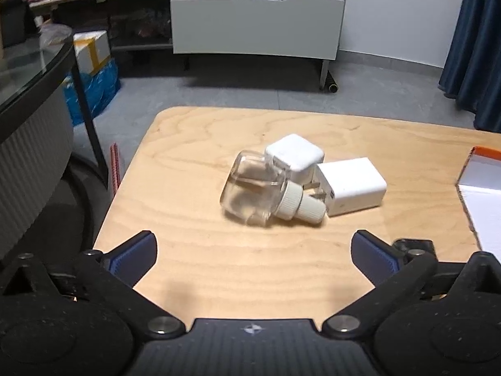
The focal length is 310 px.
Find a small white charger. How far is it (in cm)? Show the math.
Position in the image: (295, 156)
Opposite edges: (274, 142), (312, 169)
Apparent size = sqrt((312 - 274)^2 + (169 - 142)^2) = 47 px
Real size ≈ 4.0 cm
Distance = focal length * real size / apparent size = 310 * 4.0 / 47 = 26.4 cm
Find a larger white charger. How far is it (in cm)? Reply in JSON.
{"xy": [352, 185], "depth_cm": 22.6}
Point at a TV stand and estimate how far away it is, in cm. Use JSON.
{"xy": [256, 22], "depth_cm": 94.8}
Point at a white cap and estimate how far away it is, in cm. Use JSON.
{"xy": [290, 203], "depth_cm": 21.1}
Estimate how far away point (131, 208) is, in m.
0.230
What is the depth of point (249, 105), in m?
1.105
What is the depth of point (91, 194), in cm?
72.2
